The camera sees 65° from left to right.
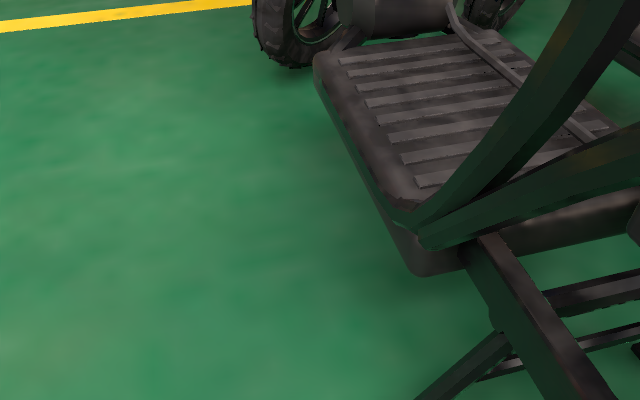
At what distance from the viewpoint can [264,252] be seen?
68.9 centimetres

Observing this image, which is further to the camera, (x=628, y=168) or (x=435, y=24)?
(x=435, y=24)

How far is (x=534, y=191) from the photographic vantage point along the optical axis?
0.247 m

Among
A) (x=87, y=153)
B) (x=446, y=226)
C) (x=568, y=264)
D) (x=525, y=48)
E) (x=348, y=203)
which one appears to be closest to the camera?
(x=446, y=226)

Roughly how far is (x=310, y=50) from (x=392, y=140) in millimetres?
600

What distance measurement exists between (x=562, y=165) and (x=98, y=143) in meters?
0.839

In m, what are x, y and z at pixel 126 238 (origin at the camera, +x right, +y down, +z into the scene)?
(-0.276, 0.055, 0.714)

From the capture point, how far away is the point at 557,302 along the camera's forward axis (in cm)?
37.0

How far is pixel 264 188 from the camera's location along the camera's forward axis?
0.791 m

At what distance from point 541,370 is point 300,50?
0.800 m

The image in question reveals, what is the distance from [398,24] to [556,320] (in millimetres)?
453

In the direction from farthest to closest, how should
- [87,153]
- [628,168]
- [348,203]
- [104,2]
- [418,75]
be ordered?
[104,2] > [87,153] > [348,203] > [418,75] > [628,168]

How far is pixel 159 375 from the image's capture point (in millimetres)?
554

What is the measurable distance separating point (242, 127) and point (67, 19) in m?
0.742

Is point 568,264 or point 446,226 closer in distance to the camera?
point 446,226

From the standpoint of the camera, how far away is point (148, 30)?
4.134 ft

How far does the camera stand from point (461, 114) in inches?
21.03

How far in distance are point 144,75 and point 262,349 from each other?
29.10 inches

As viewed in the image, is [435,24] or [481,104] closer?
[481,104]

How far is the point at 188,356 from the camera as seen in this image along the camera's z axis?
0.571m

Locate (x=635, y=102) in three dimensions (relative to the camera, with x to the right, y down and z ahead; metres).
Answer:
(0.607, -0.188, 0.964)

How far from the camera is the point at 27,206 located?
76.9 centimetres

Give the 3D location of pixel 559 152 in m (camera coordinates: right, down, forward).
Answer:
(0.226, -0.045, 0.474)
